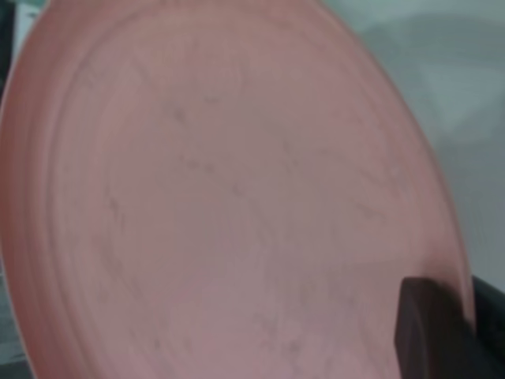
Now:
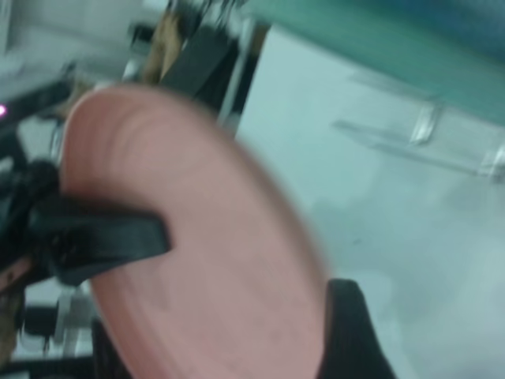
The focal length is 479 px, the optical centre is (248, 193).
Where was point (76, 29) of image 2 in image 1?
out of view
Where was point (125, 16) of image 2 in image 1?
out of view
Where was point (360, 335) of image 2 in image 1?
on the gripper
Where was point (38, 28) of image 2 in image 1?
out of view
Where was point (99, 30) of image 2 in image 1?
out of view
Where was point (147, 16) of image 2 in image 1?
out of view
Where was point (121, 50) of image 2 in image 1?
out of view
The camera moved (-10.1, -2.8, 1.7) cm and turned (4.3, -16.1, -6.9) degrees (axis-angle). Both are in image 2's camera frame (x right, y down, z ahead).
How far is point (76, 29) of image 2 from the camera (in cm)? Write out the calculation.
Same point in image 1: out of view, so can't triangulate
Depth ≈ 190.6 cm
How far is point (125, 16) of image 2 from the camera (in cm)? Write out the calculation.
Same point in image 1: out of view, so can't triangulate
Depth ≈ 193.4 cm
